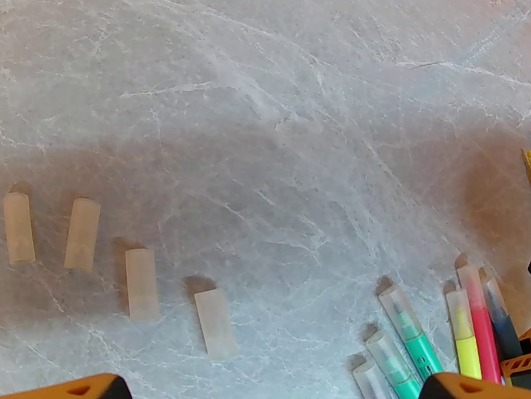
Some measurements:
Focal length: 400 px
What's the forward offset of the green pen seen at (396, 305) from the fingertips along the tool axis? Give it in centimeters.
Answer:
10.7 centimeters
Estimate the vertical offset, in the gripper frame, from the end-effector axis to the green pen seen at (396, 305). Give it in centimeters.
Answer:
7.9 centimeters down
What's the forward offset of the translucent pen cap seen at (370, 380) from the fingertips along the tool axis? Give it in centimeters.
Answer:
7.3 centimeters
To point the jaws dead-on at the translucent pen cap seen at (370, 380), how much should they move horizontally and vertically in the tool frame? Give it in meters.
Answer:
0.070 meters to the right and 0.108 meters down
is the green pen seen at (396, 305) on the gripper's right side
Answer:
yep
